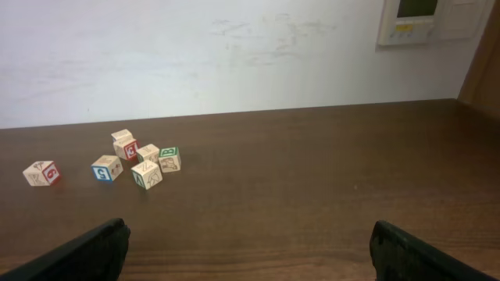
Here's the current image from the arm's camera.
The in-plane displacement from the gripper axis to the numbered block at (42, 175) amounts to 327 millimetres left and 145 millimetres down.
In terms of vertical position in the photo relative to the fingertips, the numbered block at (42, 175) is further up.
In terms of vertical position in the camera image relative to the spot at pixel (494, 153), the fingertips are further down.
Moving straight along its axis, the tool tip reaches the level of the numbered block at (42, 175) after 264 millimetres.
